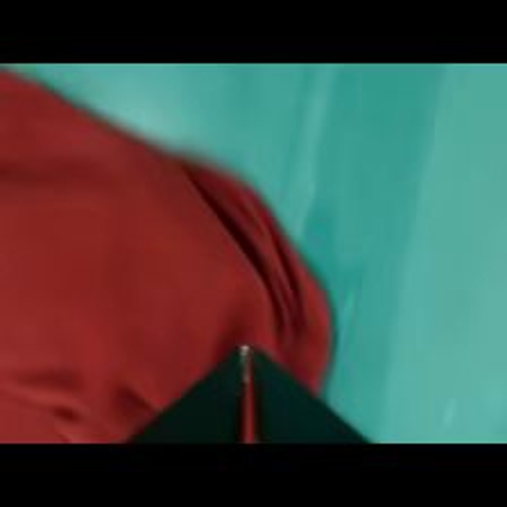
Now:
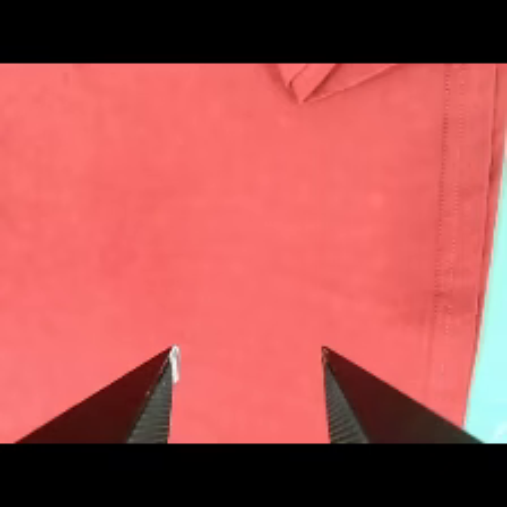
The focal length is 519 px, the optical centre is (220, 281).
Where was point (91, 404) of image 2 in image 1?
on the gripper
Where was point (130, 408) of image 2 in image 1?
on the gripper
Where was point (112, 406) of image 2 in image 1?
on the gripper
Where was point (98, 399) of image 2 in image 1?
on the gripper
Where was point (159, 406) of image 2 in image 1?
on the gripper
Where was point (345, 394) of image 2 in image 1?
on the gripper
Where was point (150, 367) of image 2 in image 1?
on the gripper
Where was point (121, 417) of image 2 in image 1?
on the gripper
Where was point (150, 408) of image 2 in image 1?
on the gripper
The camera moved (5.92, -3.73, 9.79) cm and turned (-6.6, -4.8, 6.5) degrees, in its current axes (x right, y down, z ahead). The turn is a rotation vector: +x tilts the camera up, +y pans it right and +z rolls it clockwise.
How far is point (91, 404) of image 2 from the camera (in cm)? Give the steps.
Same point in image 1: it moves with the camera, so can't triangulate
Estimated depth ≈ 14.9 cm
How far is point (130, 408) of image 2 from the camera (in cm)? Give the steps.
Same point in image 1: it moves with the camera, so can't triangulate
Estimated depth ≈ 14.8 cm
